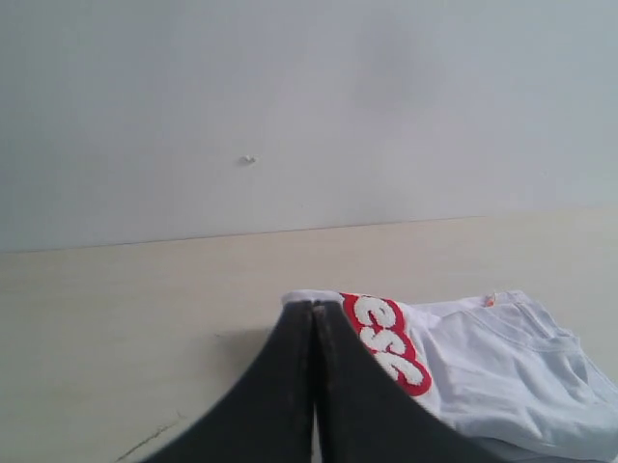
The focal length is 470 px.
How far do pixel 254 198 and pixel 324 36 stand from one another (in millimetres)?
253

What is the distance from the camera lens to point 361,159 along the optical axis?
738 millimetres

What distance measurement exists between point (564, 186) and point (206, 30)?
709 mm

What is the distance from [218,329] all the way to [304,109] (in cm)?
32.0

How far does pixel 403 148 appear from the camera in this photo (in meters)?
0.751

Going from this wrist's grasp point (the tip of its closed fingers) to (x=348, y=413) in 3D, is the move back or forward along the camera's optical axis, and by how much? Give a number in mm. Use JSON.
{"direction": "back", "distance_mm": 50}

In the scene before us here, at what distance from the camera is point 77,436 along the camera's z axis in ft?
1.326

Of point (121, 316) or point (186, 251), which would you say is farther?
point (186, 251)

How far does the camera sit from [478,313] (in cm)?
55.6

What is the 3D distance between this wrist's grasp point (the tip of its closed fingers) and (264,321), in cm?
45.2

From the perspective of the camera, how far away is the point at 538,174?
2.844ft

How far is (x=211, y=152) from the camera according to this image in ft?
2.171

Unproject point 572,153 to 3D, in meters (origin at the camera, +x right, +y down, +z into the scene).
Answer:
(0.478, -0.102, 0.865)

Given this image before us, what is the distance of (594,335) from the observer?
1.884 ft

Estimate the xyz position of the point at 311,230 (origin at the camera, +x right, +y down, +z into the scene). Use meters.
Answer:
(0.007, 0.033, 0.779)

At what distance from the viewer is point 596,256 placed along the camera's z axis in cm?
75.9

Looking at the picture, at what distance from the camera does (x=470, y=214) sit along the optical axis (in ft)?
2.845

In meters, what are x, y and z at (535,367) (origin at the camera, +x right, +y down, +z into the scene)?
(0.230, 0.159, 0.484)

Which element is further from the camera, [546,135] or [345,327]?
[546,135]

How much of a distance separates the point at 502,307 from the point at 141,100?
0.505 metres

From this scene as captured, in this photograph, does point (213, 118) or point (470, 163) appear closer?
point (213, 118)

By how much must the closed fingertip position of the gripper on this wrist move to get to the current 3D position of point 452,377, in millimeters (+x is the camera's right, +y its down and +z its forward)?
(136, 127, 335)

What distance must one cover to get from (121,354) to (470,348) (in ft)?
1.197

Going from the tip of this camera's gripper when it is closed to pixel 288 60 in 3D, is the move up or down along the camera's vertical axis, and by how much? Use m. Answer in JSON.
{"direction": "up", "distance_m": 0.228}

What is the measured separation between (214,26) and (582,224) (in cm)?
72.0

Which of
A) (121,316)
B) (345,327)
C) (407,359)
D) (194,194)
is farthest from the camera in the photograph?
(194,194)

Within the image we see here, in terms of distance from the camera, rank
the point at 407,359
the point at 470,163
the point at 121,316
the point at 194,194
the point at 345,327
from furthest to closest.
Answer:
the point at 470,163
the point at 194,194
the point at 121,316
the point at 407,359
the point at 345,327
